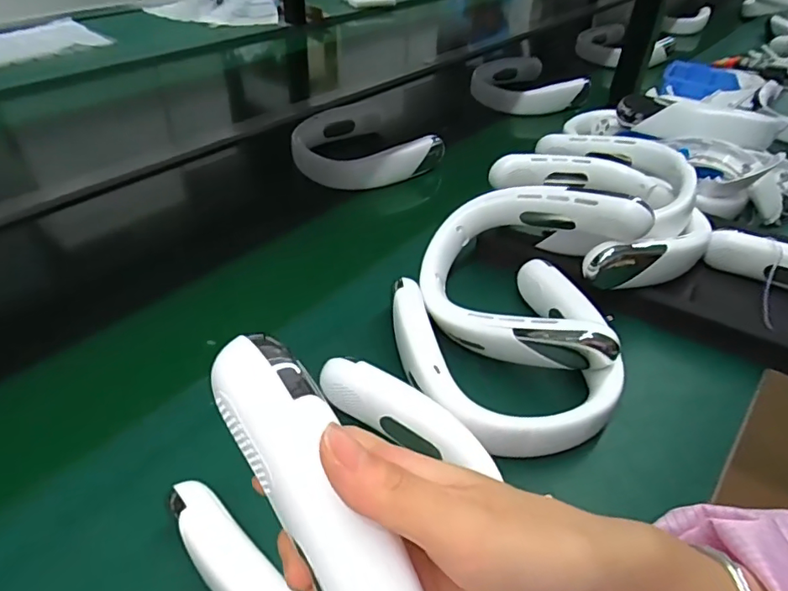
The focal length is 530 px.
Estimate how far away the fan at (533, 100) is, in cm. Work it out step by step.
Opposite edges: (470, 85), (589, 85)
Physical size ≈ 24.3 cm
Size in the image = 589 − 470 = 119 px
Depth = focal length × physical size ÷ size in the image = 530 × 24.3 ÷ 119 = 108.2 cm
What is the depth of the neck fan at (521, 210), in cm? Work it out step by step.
Opposite edges: (434, 234), (645, 234)
Physical size ≈ 20.7 cm
Size in the image = 645 − 434 = 211 px
Depth = focal length × physical size ÷ size in the image = 530 × 20.7 ÷ 211 = 52.0 cm
